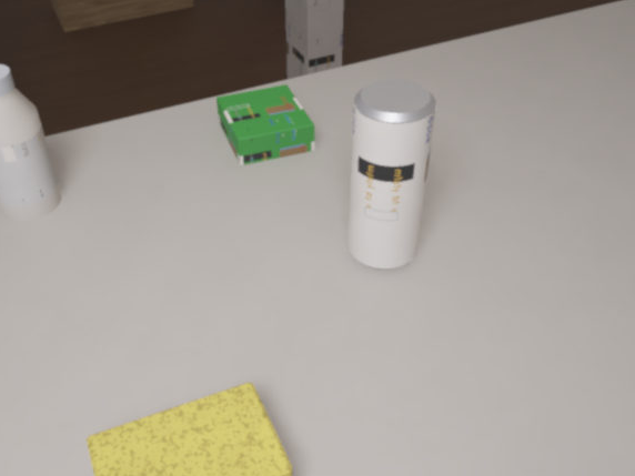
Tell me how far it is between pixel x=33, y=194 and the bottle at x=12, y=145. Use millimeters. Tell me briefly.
distance from pixel x=33, y=194 to the bottle at x=12, y=145 is roughly 49 millimeters
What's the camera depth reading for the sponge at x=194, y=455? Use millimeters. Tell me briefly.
From where the picture was taken, the sponge at x=194, y=455 is about 375 millimeters away.
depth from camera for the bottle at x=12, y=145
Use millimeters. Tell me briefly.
From where the picture was taken, the bottle at x=12, y=145 is about 534 millimeters away.
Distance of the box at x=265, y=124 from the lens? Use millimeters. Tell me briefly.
Looking through the camera, the box at x=265, y=124 is about 640 millimeters away.
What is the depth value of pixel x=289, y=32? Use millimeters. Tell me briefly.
Looking through the camera, pixel x=289, y=32 is about 2204 millimeters away.
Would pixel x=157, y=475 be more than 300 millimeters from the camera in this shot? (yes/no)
Yes
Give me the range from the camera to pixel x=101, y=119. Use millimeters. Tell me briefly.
Pixel x=101, y=119 lies at roughly 2473 millimeters from the camera.
